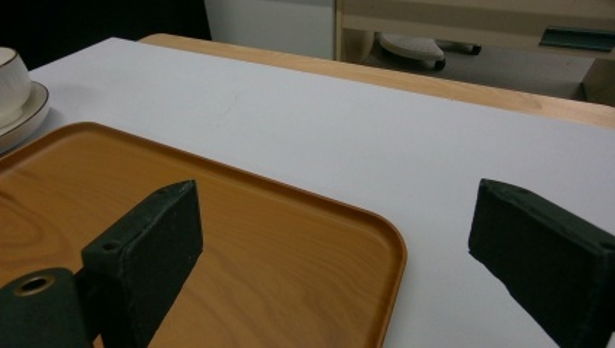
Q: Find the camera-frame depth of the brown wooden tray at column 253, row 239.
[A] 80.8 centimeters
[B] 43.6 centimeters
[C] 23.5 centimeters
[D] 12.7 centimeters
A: C
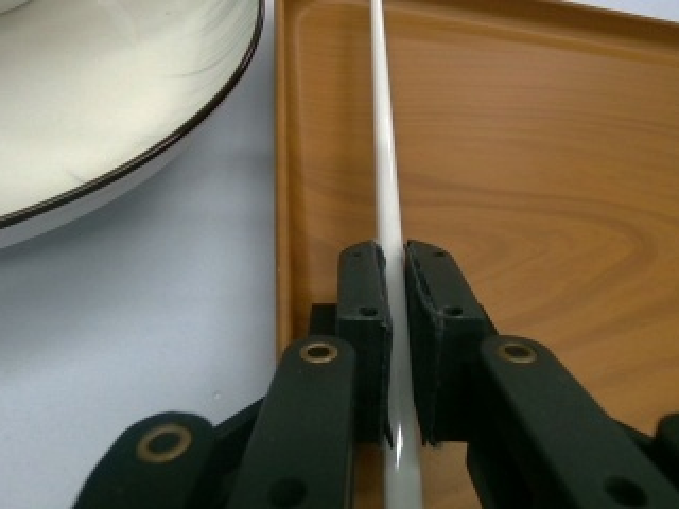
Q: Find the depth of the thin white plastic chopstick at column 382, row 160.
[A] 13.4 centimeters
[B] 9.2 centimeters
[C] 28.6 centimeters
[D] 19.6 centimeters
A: A
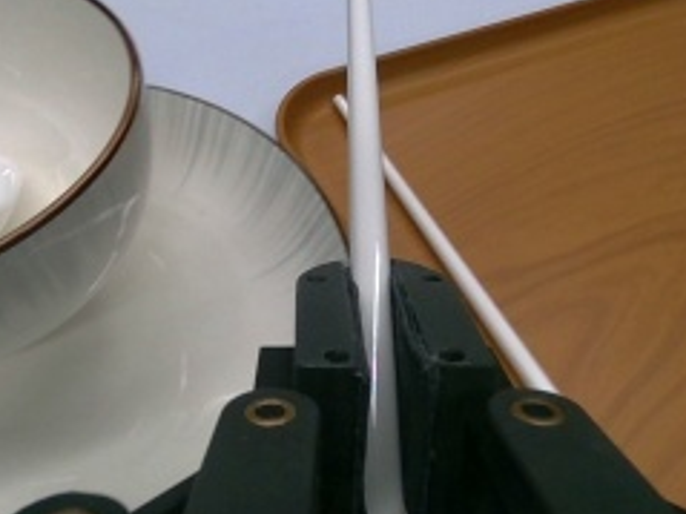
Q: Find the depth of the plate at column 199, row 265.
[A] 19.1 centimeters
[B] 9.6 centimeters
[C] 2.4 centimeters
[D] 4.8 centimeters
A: A
